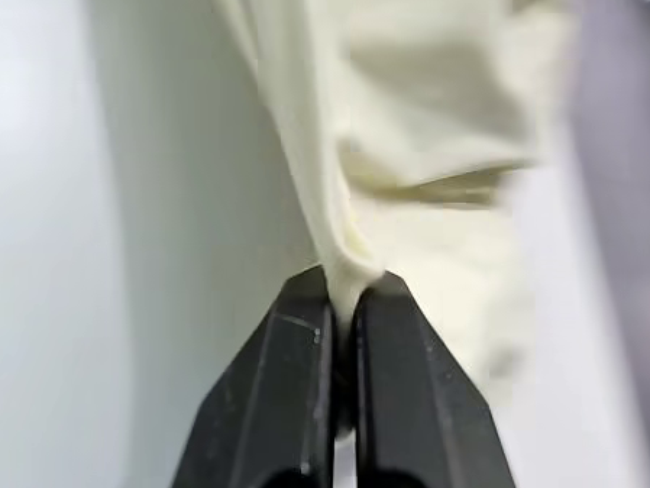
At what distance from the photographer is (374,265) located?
2.91 inches

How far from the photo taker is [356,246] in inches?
2.99

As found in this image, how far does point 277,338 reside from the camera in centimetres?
6.7

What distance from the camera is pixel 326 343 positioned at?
67 mm

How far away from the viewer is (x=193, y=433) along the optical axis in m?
0.060

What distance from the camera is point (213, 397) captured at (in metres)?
0.062

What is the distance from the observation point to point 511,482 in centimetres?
5.4
